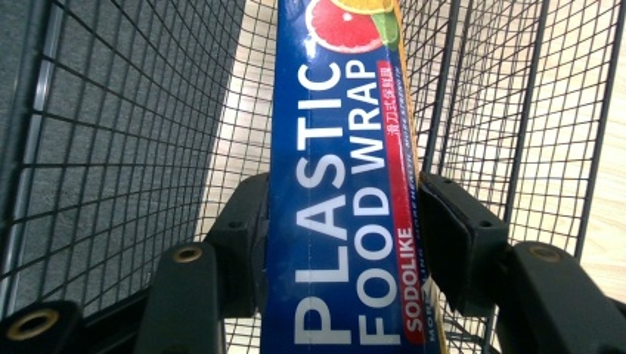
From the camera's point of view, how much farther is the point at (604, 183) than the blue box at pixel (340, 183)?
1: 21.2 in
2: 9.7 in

2

